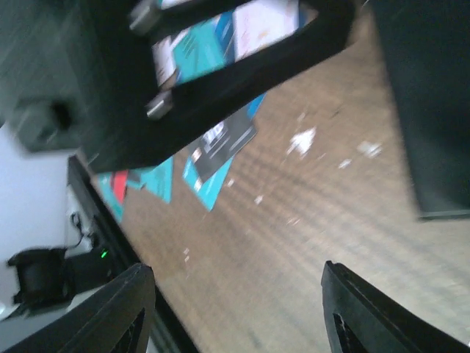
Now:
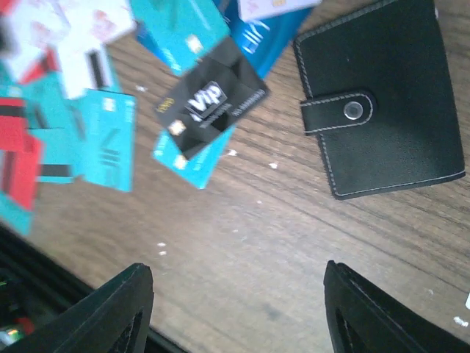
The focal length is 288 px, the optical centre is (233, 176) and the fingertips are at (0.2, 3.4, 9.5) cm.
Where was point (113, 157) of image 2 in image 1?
[161, 173]
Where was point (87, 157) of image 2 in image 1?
[148, 171]
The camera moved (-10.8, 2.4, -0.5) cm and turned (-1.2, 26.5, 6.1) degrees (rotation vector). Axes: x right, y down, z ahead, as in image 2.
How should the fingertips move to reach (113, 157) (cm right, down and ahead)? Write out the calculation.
Same point in image 1: (161, 173)
Lens distortion: small
With the camera's turn undone = (161, 173) rotated by (1.2, -26.5, -6.1) degrees = (-13, 184)
Disparity in x = -13 - 113 = -126 px
Pixels from centre = -13 - 233 = -246 px
Depth = (focal length * move right - pixels from centre * move ahead) / disparity = (288 * (-10.8) - (-246) * (-0.5)) / (-126) = (-3110.4 - 123) / (-126) = -3233.4 / (-126) = 25.7 cm
Right of the camera = (x - centre x) * depth / focal length = (113 - 233) * 25.7 / 288 = -10.7 cm
Down from the camera = (y - centre y) * depth / focal length = (157 - 176) * 25.7 / 288 = -1.7 cm
Offset = (right, down, depth) - fingertips = (-10.7, -1.7, 25.7) - (0.2, 3.4, 9.5) = (-10.9, -5.1, 16.2) cm
Would closing now pinch that exact spot? no
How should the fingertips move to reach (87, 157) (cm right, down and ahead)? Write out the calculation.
Same point in image 1: (148, 171)
Lens distortion: small
With the camera's turn undone = (148, 171) rotated by (1.2, -26.5, -6.1) degrees = (-35, 183)
Disparity in x = -35 - 87 = -122 px
Pixels from centre = -35 - 233 = -268 px
Depth = (focal length * move right - pixels from centre * move ahead) / disparity = (288 * (-10.8) - (-268) * (-0.5)) / (-122) = (-3110.4 - 134) / (-122) = -3244.4 / (-122) = 26.6 cm
Right of the camera: about -13.7 cm
Down from the camera: about -1.7 cm
Offset = (right, down, depth) - fingertips = (-13.7, -1.7, 26.6) - (0.2, 3.4, 9.5) = (-13.9, -5.1, 17.1) cm
Would closing now pinch that exact spot? no
